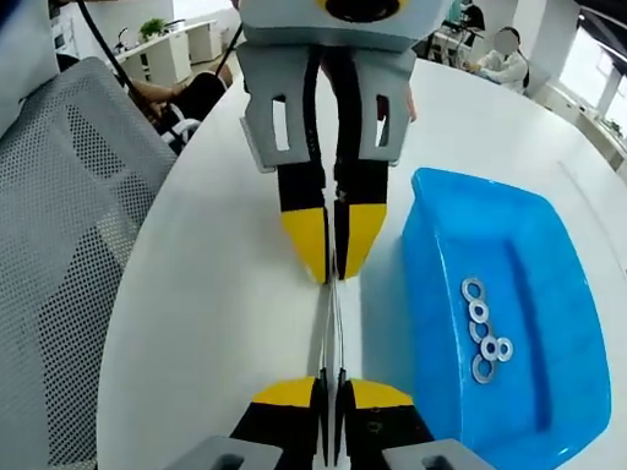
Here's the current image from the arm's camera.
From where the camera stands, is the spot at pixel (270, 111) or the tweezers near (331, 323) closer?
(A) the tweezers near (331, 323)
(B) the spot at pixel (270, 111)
B

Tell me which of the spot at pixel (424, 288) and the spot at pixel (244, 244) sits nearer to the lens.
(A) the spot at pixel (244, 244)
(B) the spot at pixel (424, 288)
B

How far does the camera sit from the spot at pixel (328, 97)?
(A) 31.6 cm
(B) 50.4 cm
A

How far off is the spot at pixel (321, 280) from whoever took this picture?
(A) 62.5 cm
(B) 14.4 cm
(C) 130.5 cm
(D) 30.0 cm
B

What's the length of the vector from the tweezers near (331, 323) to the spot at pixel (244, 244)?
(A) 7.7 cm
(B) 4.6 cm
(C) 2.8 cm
A

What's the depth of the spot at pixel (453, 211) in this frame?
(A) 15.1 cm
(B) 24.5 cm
A

